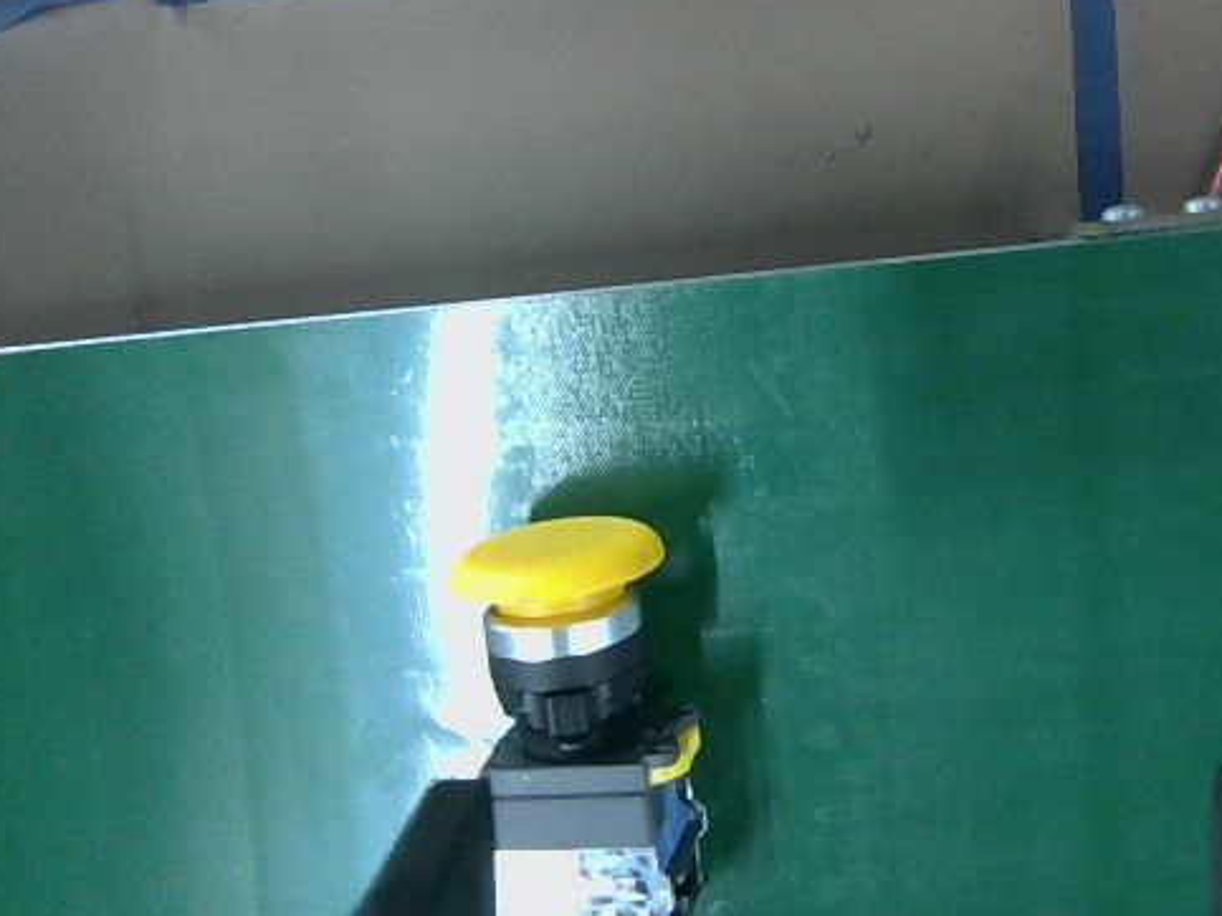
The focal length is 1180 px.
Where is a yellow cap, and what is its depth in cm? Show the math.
Location: (560, 565)
Edges: (453, 574), (657, 562)
Span in pixels = √((657 − 453)² + (574 − 562)²) = 204 px
Actual span ≈ 3.8 cm
Distance = focal length × actual span ÷ span in pixels = 1180 × 3.8 ÷ 204 = 22.0 cm
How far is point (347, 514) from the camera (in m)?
0.244
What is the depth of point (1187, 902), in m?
0.221
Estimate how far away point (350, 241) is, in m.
0.311
